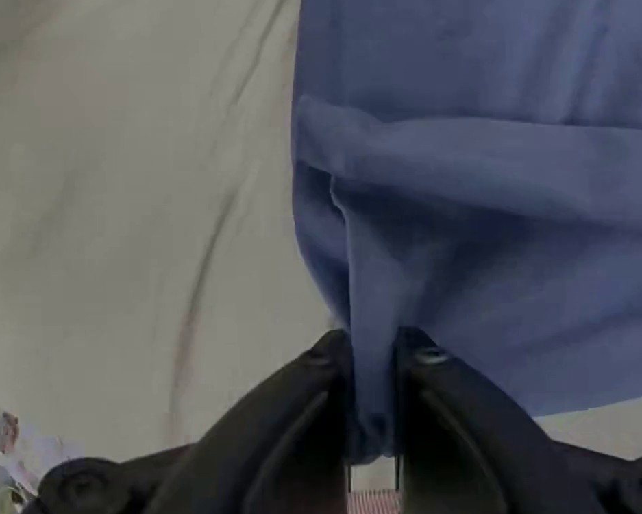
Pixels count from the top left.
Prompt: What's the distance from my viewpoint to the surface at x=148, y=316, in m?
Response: 0.151 meters

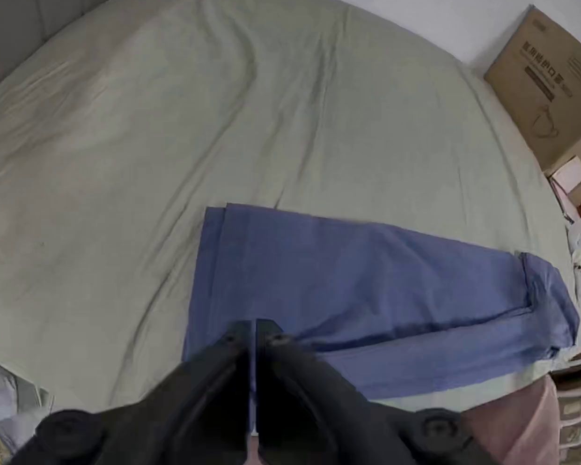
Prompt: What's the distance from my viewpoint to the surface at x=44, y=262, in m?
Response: 0.159 meters

